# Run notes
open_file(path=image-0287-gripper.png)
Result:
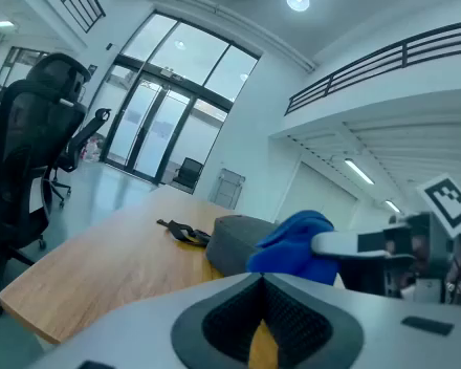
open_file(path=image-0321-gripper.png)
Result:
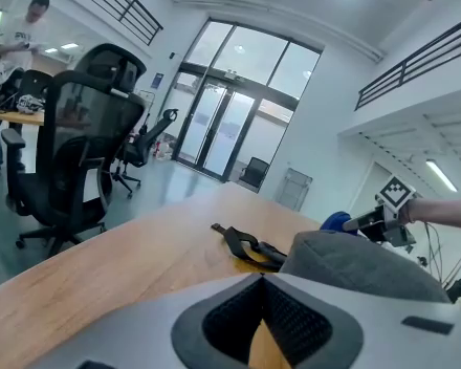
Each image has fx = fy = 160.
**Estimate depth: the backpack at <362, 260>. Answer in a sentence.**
The depth is 0.14 metres.

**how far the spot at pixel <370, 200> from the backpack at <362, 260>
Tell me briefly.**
Somewhere around 4.59 metres.

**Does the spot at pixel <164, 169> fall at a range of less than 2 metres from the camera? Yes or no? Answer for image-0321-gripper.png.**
no

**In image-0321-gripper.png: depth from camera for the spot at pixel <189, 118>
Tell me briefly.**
Depth: 4.32 metres.

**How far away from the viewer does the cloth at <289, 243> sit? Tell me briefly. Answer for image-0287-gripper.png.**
Depth: 0.16 metres.

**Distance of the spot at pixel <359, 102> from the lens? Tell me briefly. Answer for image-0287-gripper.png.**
1.44 metres from the camera.

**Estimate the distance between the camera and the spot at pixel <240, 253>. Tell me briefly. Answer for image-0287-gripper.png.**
About 0.31 metres.

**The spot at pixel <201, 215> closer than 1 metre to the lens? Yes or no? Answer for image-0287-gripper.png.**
yes

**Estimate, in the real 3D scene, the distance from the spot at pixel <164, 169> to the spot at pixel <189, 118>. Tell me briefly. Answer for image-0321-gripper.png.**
Around 1.75 metres.

